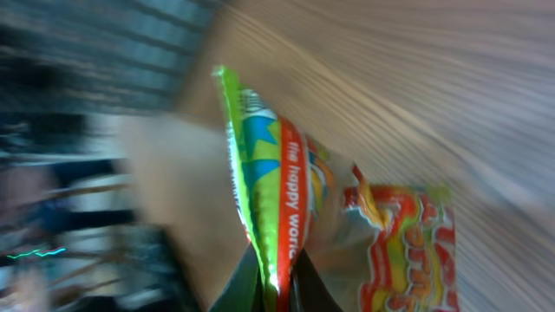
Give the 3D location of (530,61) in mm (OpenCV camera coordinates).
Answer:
(169, -62, 185)

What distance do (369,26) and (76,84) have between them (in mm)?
364

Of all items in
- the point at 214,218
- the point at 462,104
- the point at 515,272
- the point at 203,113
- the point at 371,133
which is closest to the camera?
the point at 515,272

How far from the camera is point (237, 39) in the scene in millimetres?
391

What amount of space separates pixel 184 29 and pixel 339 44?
22.9 cm

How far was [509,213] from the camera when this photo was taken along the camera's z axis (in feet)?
0.613

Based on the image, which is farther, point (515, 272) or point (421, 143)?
point (421, 143)

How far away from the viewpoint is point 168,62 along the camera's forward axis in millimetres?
416

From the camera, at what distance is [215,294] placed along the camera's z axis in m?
0.387

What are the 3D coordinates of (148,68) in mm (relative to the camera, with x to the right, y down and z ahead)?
(-182, -124, 404)

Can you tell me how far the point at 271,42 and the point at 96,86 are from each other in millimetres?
246

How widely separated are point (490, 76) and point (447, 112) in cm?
3.5

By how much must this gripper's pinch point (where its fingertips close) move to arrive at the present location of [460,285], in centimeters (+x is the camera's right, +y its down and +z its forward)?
(13.5, 6.0, 10.7)

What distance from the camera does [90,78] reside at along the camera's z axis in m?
0.368

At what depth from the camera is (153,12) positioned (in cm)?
34.8

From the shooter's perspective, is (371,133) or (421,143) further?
(371,133)

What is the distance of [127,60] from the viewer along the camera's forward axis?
37.6cm

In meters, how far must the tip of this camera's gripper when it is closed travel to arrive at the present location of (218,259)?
0.323

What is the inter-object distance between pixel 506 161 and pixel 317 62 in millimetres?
187

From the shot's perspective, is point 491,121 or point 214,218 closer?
point 491,121

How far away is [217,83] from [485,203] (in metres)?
0.350

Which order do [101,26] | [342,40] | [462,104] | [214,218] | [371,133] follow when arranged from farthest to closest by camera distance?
[214,218] > [101,26] > [342,40] > [371,133] > [462,104]

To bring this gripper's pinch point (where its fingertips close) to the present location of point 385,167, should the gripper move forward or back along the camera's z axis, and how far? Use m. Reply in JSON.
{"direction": "forward", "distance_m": 0.149}

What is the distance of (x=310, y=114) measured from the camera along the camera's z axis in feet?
0.985

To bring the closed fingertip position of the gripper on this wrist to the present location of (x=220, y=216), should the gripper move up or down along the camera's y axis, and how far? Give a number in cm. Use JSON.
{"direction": "down", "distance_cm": 5.0}

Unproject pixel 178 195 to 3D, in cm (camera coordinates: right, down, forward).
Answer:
(-16.2, 6.8, 47.0)

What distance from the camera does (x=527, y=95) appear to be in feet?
0.606
